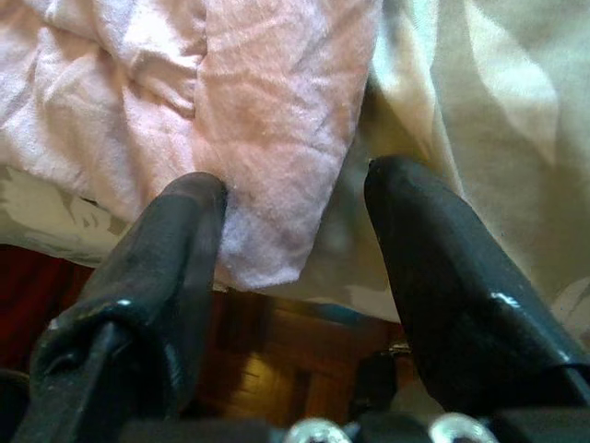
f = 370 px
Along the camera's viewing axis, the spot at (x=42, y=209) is 20.5 centimetres out.
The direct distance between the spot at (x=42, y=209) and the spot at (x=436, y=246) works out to 21.7 centimetres.
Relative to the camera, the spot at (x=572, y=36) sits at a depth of 8.0 centimetres.
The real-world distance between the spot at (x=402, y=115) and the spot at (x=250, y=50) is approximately 4.2 centimetres.
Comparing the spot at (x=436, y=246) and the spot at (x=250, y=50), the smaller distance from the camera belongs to the spot at (x=436, y=246).
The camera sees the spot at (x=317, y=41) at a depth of 8.6 centimetres.
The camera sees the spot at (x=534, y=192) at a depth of 8.6 centimetres.
